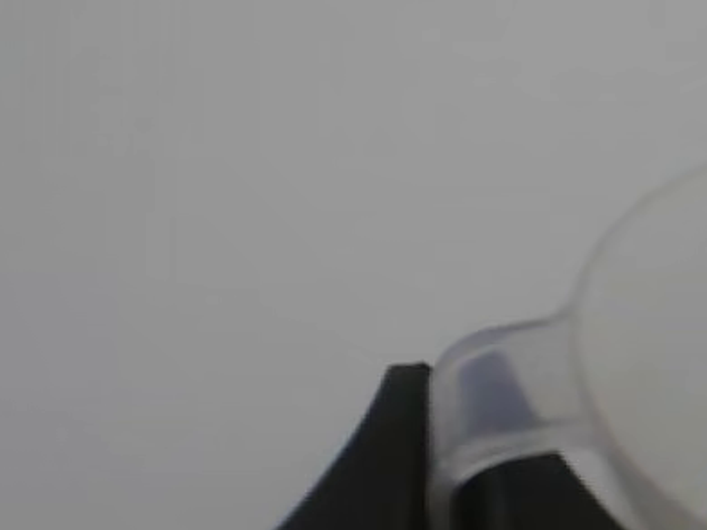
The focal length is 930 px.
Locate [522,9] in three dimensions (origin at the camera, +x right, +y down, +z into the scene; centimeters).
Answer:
(8.2, -12.4, 44.4)

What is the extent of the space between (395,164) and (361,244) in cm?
4.1

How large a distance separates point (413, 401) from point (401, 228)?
32.8 cm

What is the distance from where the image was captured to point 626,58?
1.449ft

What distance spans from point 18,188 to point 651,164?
29.3 cm

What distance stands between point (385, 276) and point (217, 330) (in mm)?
79

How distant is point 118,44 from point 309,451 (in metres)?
0.207

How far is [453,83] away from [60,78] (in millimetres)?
181

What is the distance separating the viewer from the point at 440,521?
0.357 ft

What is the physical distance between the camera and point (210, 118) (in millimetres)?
438

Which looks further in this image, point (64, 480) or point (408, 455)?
point (64, 480)

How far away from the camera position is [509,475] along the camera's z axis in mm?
91

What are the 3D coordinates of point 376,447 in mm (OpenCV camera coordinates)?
(2, 19, 97)

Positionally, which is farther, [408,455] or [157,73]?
[157,73]

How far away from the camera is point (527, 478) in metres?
0.090

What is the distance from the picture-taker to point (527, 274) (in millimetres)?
428

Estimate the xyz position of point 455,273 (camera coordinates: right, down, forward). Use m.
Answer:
(0.047, 0.004, 0.430)

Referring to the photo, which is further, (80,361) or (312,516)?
(80,361)

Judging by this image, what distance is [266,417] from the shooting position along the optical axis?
1.412 feet

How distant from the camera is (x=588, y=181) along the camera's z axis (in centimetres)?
43.4

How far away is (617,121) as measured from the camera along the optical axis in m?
0.438
